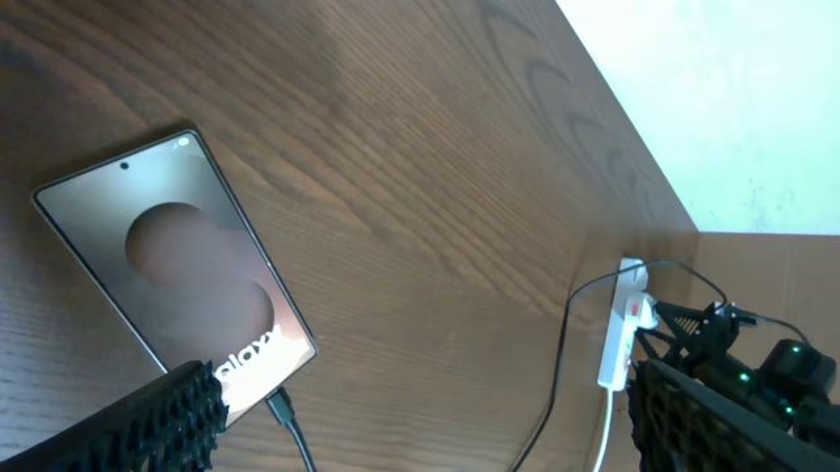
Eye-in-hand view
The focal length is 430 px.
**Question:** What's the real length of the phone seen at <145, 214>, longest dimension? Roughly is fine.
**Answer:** Estimated 0.16 m.

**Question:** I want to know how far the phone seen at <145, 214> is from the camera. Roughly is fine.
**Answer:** I'd say 0.21 m.

